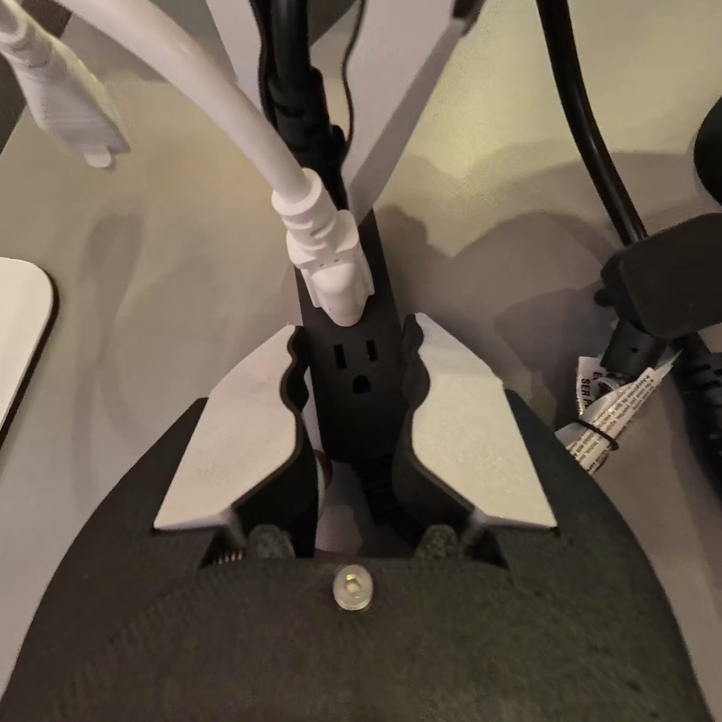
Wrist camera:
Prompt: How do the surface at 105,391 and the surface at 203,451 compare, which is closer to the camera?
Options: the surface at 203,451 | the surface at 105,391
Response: the surface at 203,451

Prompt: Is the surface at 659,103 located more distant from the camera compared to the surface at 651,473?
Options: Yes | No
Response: Yes

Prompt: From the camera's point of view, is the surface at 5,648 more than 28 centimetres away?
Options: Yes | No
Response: No

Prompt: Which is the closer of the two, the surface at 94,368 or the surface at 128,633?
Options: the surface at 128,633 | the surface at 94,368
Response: the surface at 128,633

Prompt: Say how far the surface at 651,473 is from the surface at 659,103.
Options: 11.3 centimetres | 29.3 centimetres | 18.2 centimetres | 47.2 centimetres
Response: 18.2 centimetres

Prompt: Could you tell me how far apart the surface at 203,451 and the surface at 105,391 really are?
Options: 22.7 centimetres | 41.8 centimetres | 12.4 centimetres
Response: 12.4 centimetres

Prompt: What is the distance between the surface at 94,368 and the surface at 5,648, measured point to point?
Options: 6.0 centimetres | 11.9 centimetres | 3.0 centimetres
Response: 11.9 centimetres

